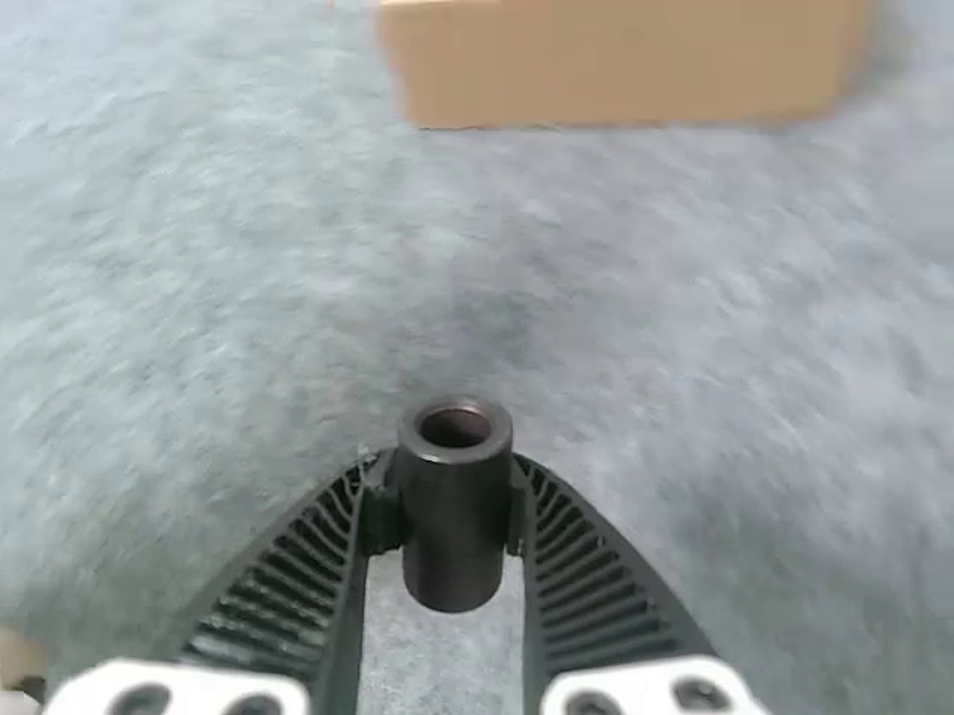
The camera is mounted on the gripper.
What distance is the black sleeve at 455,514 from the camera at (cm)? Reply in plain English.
Relative to the camera, the black sleeve at 455,514 sits at a depth of 11.4 cm.
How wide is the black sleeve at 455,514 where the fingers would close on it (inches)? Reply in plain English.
Width-wise, the black sleeve at 455,514 comes in at 0.8 in.
